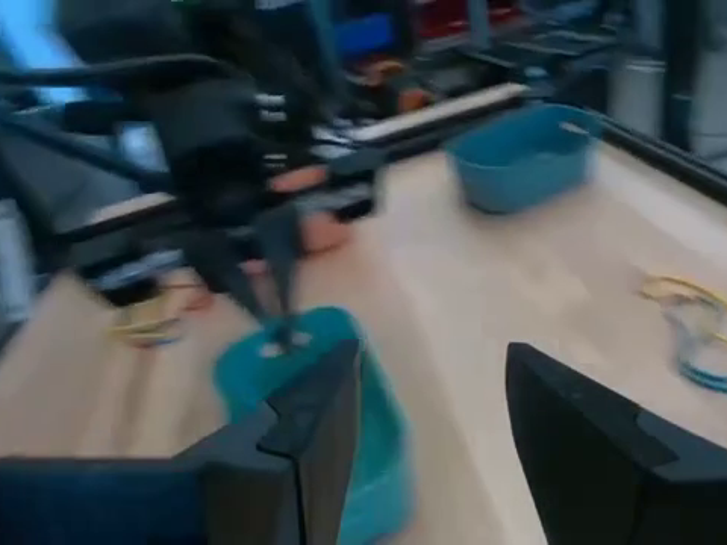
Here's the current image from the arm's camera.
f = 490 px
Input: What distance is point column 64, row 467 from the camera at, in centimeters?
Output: Somewhere near 3.6 cm.
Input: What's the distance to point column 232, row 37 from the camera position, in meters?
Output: 0.350 m, roughly.
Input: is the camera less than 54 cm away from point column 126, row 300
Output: Yep.
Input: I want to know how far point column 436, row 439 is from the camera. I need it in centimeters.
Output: I'd say 31.0 cm.
